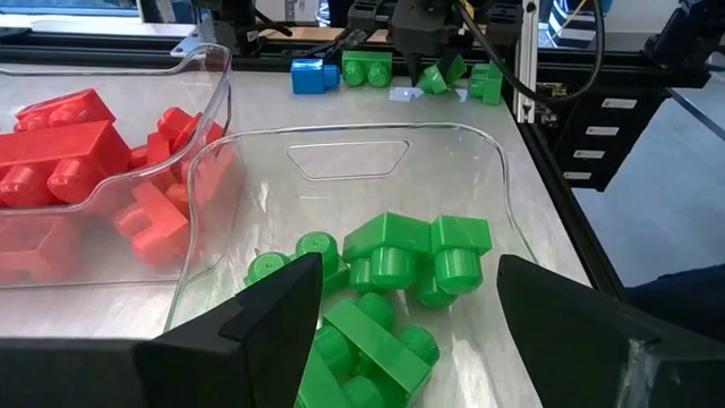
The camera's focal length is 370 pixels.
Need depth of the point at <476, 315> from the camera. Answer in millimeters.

Estimated at 253 mm.

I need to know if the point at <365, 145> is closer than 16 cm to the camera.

no

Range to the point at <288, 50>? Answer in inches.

20.4 in or so.

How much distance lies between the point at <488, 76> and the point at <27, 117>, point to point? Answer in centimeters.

Close to 45.7 cm.

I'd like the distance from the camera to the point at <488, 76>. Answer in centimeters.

Looks like 44.3 cm.

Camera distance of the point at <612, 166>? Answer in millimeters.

It's about 553 mm away.

